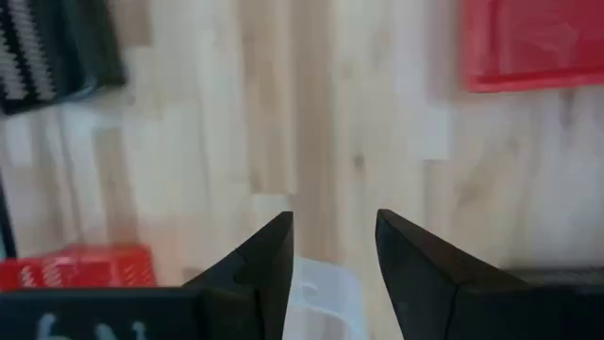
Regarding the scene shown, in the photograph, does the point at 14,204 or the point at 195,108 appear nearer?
the point at 195,108

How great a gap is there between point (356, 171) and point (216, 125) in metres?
0.138

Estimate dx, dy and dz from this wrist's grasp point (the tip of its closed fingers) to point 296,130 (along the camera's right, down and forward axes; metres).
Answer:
(-0.019, -0.057, 0.166)

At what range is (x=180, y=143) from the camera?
303 mm

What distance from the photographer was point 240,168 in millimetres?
293

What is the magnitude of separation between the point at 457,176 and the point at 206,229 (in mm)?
239

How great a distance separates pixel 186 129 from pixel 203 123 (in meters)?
0.020

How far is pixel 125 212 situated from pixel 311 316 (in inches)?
8.88

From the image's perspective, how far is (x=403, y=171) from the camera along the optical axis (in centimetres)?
26.0

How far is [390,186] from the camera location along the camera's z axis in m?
0.264

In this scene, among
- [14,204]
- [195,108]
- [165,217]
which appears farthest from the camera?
[14,204]

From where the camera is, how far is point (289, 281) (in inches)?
3.69

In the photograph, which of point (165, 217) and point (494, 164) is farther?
point (165, 217)

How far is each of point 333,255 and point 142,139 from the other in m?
0.223

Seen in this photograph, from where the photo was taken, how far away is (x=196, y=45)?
0.930 feet

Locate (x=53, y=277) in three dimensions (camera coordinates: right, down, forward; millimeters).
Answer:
(-249, 101, 299)

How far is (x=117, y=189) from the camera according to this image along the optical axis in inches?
12.96

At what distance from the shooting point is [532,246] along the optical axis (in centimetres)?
24.6

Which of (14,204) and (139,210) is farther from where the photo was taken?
(14,204)

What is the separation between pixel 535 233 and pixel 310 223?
0.185m

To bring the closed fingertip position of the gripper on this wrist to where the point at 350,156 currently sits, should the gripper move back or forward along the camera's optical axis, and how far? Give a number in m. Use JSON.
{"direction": "forward", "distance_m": 0.159}

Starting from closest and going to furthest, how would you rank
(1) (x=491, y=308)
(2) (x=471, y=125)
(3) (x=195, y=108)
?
(1) (x=491, y=308) < (2) (x=471, y=125) < (3) (x=195, y=108)

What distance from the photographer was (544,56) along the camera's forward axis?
22.1 cm

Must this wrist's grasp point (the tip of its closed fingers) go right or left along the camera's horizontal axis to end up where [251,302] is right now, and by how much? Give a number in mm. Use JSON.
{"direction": "left", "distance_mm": 20}

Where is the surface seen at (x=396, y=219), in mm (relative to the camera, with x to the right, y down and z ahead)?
(29, 15, 98)

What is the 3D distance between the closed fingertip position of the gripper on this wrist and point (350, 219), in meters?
0.171

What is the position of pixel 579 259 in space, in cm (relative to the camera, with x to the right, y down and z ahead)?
(21.4, 6.7, 23.9)
